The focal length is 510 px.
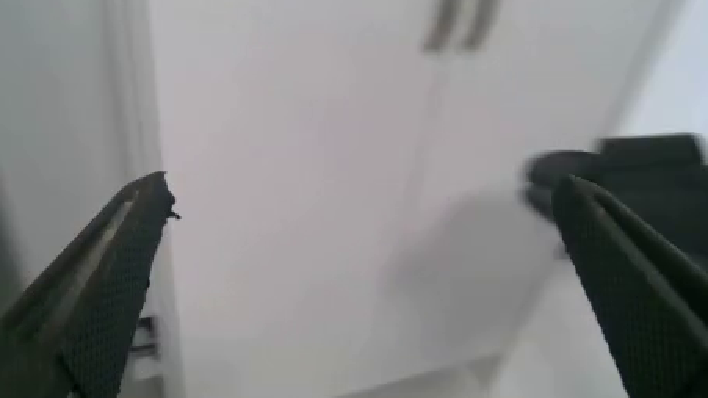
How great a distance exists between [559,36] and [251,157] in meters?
0.30

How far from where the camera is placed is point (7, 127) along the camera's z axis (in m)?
0.56

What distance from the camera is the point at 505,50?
442 mm

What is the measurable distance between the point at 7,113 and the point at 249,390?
41.9cm

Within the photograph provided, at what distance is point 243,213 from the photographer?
414 millimetres

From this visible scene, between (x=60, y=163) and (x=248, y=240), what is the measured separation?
0.34 metres

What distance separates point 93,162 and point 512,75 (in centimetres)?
50.4

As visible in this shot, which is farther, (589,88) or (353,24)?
(589,88)

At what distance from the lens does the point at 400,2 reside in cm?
37.1

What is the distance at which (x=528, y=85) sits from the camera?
47.9 cm

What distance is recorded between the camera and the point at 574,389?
3.159 ft

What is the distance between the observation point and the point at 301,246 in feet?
1.51

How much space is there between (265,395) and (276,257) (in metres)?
0.22

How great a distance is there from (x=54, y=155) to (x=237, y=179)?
13.75 inches

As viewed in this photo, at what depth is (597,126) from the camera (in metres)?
0.56

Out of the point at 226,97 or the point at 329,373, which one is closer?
the point at 226,97

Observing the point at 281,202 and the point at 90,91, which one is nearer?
the point at 281,202

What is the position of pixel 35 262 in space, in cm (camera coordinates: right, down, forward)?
(-43.5, 8.7, 66.7)

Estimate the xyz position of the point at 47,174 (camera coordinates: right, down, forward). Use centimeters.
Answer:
(-38.2, -3.0, 61.4)

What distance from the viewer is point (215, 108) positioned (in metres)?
0.35

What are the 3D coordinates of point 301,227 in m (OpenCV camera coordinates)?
(-0.046, 0.026, 0.448)
